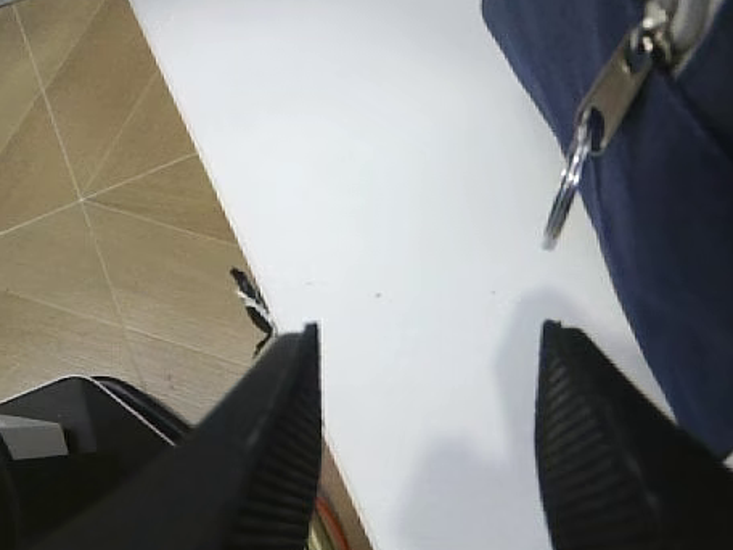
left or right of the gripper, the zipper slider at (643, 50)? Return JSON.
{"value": "right"}
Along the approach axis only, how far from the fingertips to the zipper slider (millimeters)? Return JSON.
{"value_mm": 19}
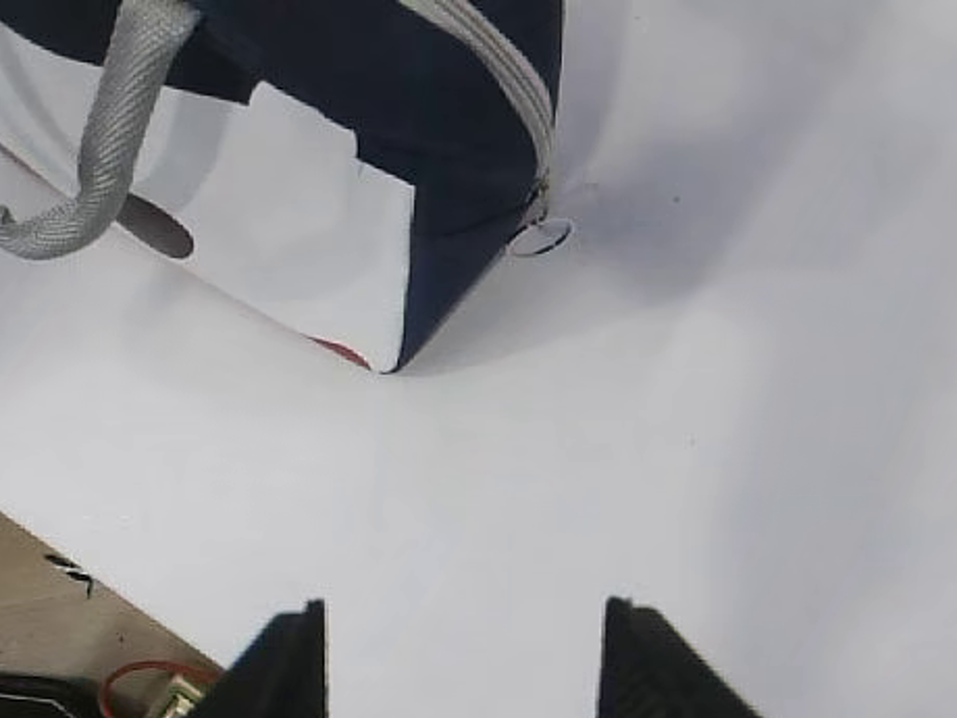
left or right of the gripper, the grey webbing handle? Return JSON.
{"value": "left"}
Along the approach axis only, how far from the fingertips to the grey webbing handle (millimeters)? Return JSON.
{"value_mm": 208}
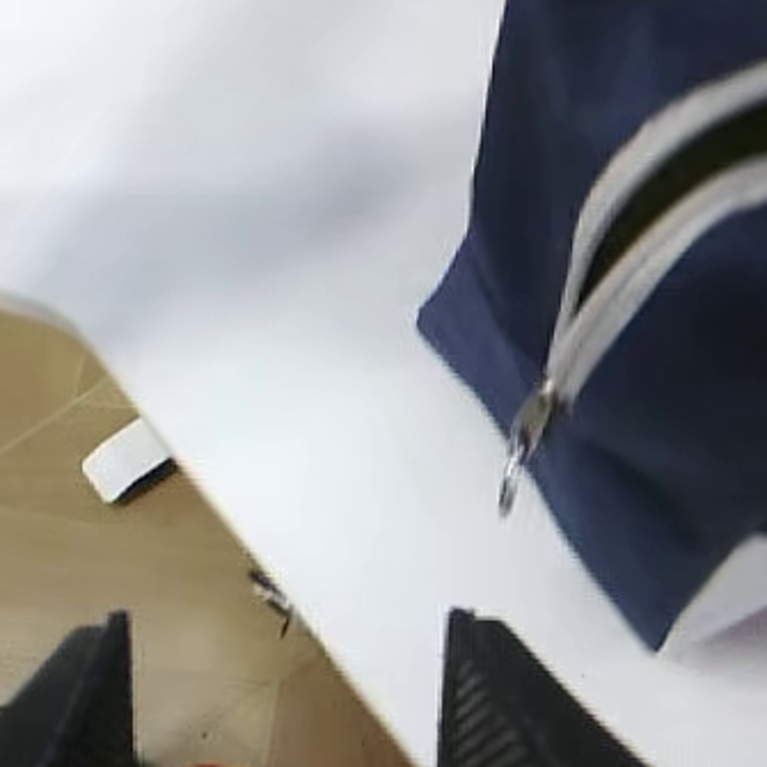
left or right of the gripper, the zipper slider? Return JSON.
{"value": "right"}
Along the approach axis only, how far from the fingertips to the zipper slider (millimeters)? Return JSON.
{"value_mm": 166}
